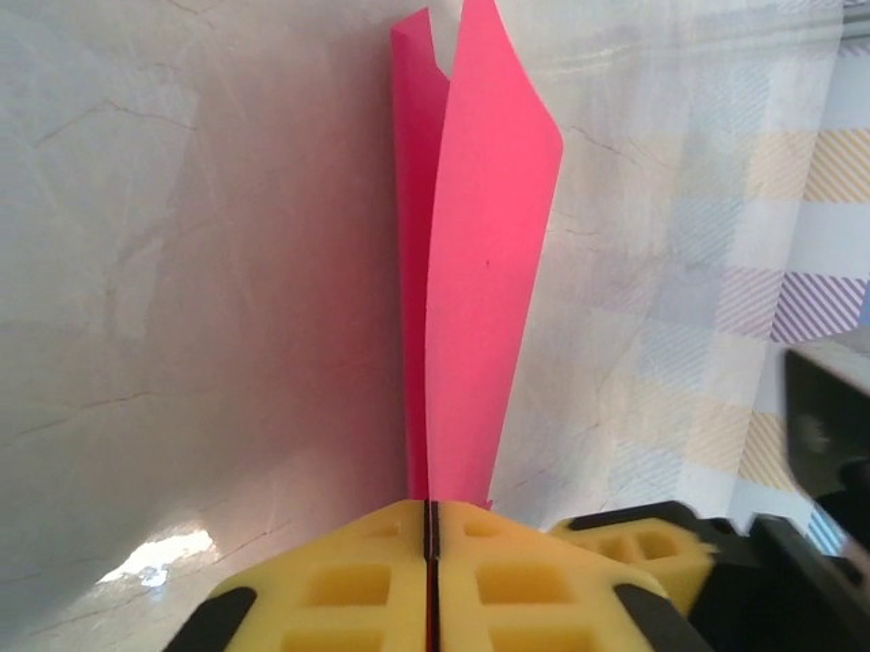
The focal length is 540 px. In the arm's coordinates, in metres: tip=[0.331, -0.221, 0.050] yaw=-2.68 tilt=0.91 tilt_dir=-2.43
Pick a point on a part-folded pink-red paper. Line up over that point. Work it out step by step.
Part-folded pink-red paper: pixel (479, 141)
Going straight down, the gripper lands at: (313, 472)
Offset right in the image ≈ 0.053 m
Offset up in the image ≈ 0.069 m
Image right, in the arm's axes = (cos(yaw), sin(yaw)) = (cos(-2.68), sin(-2.68)) = (-0.895, -0.445)
Image up, in the arm's axes = (-sin(yaw), cos(yaw)) = (0.445, -0.895)
Move = offset right · image right + offset up · image up = 0.053 · (-0.895, -0.445) + 0.069 · (0.445, -0.895) = (-0.017, -0.085) m
Target = tip + move = (0.331, -0.221) + (-0.017, -0.085) = (0.314, -0.306) m
Length of the move = √((-0.017)² + (-0.085)²) = 0.087 m
Lined up to begin with (within 0.02 m)? 0.087 ≥ 0.02, so no
